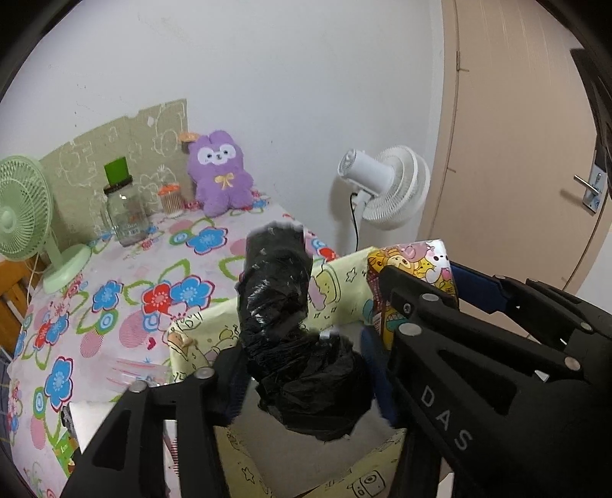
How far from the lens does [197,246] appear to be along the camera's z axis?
1.299ft

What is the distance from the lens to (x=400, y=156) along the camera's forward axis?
628mm

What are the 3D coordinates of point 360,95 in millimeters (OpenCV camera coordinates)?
(177, -582, 627)

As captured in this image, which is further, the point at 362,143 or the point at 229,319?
the point at 362,143

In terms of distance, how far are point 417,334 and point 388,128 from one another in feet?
3.074

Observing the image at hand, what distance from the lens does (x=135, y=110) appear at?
34.6 centimetres

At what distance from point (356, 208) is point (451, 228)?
0.638 m

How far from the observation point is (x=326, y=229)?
2.941ft

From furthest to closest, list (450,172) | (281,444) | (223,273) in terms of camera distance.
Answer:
(450,172) → (223,273) → (281,444)

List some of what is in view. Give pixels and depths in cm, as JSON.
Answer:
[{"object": "flowered tabletop", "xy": [115, 307], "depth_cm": 27.3}, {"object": "purple plush", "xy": [220, 175], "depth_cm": 45.9}, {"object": "crumpled black plastic bag", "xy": [279, 290], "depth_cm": 9.2}, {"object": "pale yellow cartoon-print box", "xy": [344, 284], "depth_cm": 21.4}]

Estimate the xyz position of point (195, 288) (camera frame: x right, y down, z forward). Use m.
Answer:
(-0.164, 0.030, 0.312)

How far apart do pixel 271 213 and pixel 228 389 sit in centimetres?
44.8

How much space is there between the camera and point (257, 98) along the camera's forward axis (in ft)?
1.631

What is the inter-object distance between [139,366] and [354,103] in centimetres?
86.6

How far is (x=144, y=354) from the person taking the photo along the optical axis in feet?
0.722

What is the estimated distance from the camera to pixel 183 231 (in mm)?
436

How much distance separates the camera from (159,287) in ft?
1.023

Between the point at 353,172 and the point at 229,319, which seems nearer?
the point at 229,319
